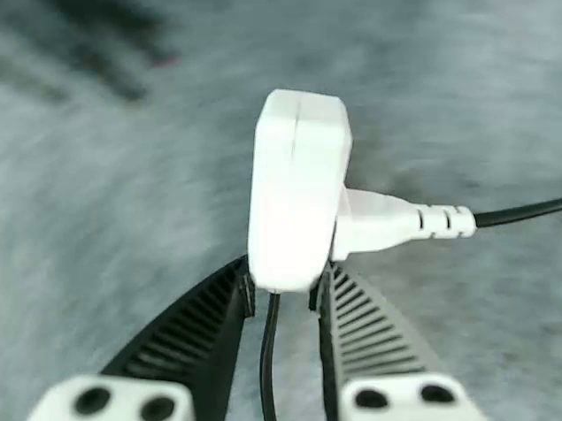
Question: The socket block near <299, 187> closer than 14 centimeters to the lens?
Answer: Yes.

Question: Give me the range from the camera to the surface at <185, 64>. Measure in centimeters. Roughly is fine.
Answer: The depth is 12 centimeters.

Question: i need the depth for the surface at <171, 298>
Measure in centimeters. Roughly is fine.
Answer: That's 15 centimeters.

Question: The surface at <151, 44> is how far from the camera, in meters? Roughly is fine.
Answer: Roughly 0.12 meters.

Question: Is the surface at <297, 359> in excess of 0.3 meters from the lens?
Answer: No.

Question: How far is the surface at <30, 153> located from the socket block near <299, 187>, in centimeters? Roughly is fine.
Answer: ~10 centimeters

